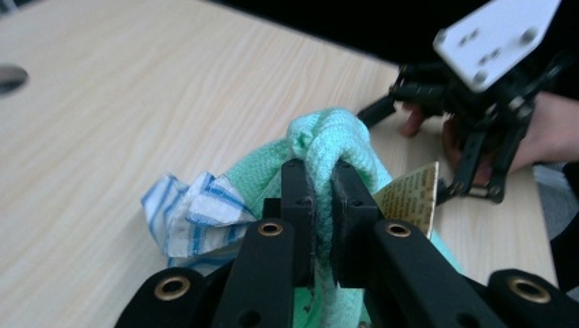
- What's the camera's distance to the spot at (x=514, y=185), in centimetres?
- 29.3 cm.
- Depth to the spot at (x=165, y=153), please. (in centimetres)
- 25.3 cm.
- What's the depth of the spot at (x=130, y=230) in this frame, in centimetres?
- 20.9 cm.
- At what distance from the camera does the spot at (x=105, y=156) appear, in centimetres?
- 24.2 cm.
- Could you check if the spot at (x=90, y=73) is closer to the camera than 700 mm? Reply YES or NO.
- YES.
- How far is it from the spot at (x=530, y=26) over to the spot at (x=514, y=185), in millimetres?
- 180 mm.
